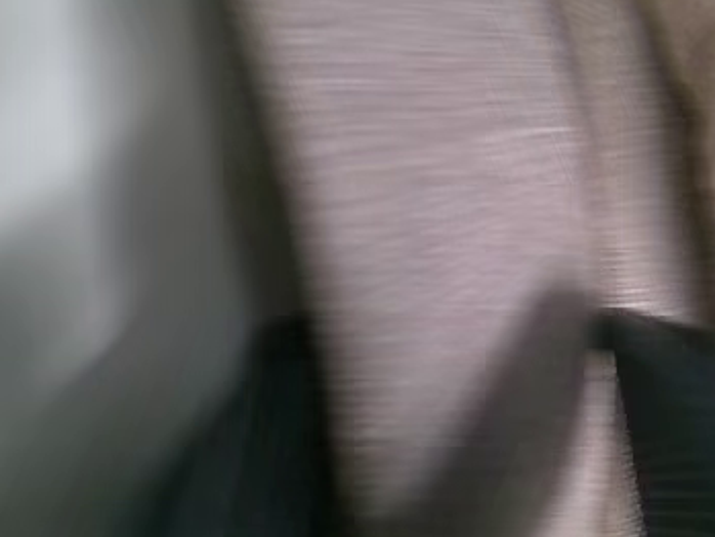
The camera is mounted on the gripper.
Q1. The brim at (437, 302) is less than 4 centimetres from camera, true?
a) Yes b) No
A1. b

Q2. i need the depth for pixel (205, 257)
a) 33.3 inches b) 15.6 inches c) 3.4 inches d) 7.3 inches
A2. c

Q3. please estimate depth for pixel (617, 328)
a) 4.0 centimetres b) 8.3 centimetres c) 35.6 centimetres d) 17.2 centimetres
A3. b

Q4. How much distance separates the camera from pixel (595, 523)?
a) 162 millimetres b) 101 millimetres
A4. b

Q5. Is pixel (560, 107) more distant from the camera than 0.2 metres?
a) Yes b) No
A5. b

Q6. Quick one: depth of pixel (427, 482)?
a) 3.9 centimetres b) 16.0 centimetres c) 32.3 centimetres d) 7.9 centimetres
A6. d

